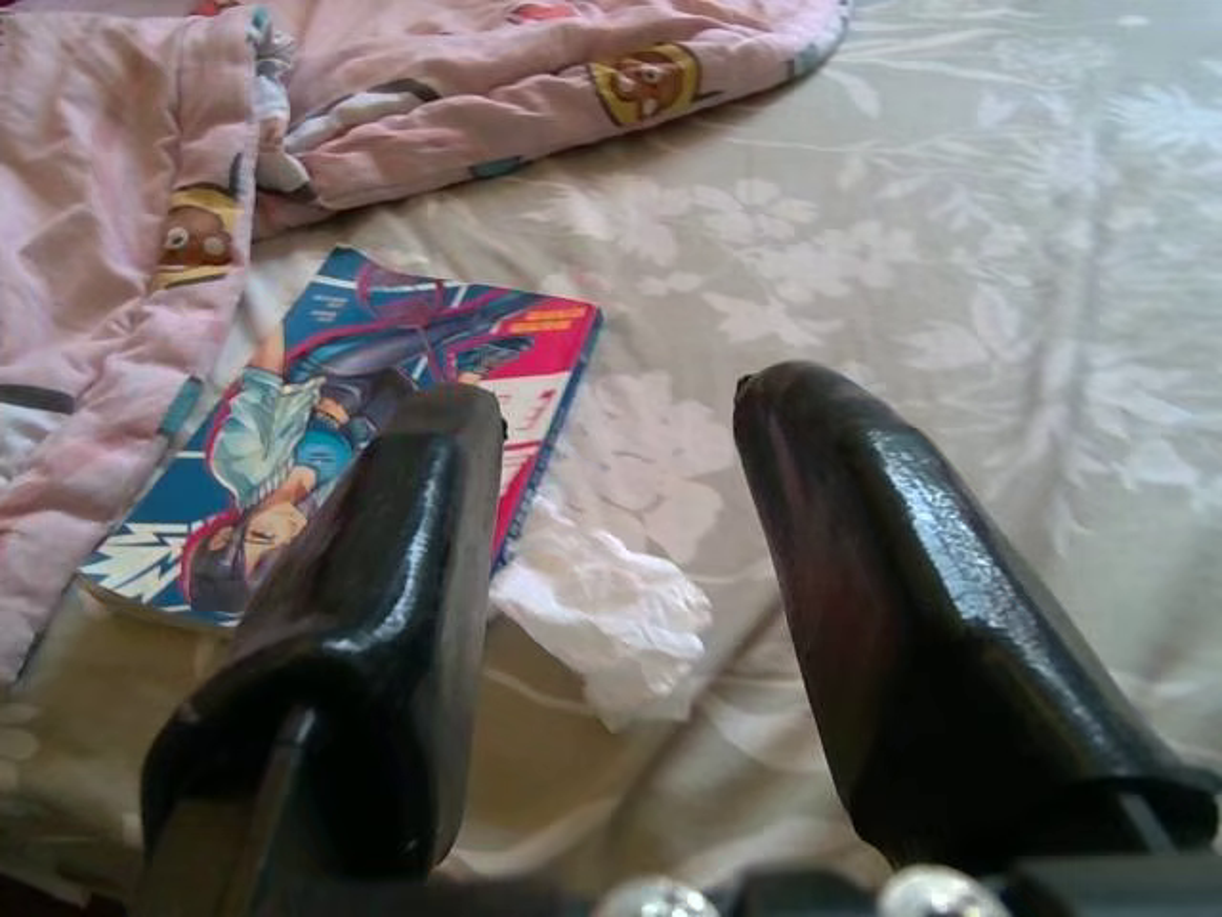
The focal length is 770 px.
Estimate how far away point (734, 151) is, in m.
0.505
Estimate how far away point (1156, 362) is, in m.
0.362
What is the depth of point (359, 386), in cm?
35.5
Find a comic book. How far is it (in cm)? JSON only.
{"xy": [371, 335], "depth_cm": 37.8}
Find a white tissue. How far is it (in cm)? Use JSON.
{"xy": [617, 612], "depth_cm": 27.1}
